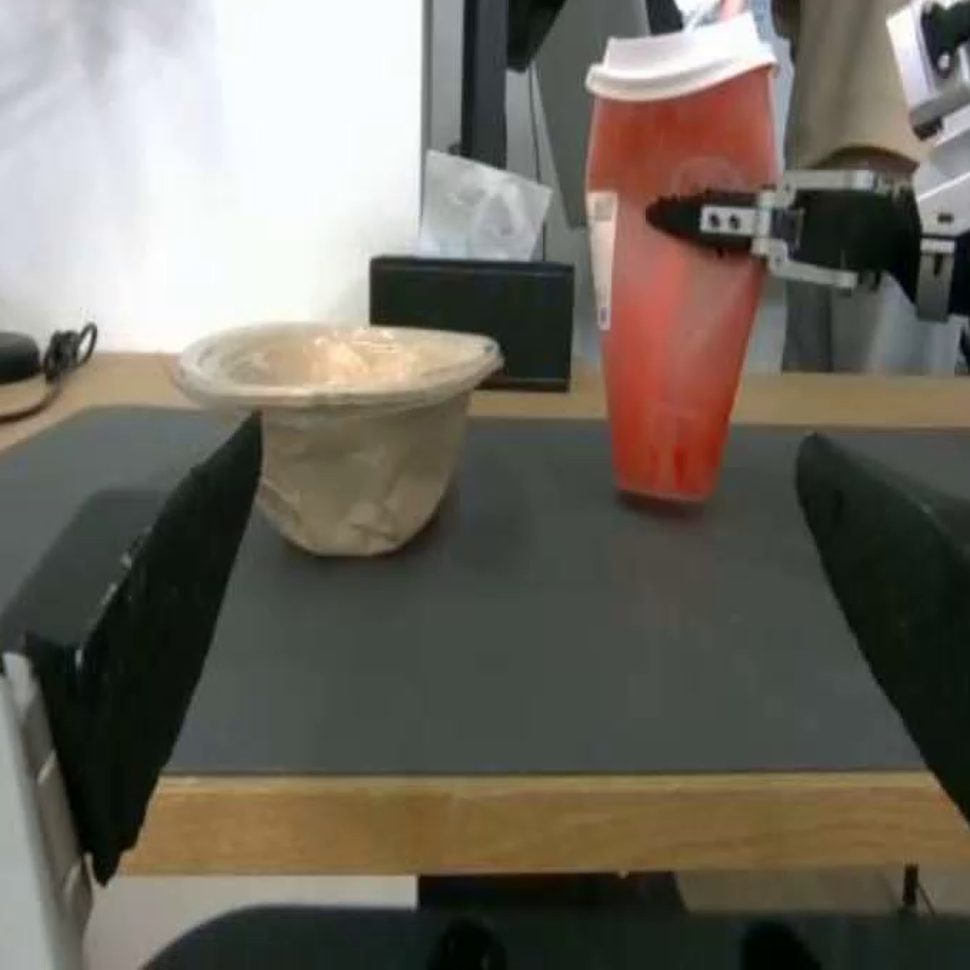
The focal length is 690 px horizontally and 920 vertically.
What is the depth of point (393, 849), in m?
0.20
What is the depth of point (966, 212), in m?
0.30
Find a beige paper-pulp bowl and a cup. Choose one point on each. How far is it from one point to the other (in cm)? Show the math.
Beige paper-pulp bowl: pixel (362, 407), depth ~ 26.0 cm
Cup: pixel (682, 100), depth ~ 33.2 cm
Gap in the image plane ~ 18.4 cm
Depth gap = 33.2 - 26.0 = 7.2 cm
Distance = sqrt(gap in the image plane**2 + depth gap**2) = sqrt(18.4**2 + 7.2**2) = 19.8 cm
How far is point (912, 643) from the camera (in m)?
0.10
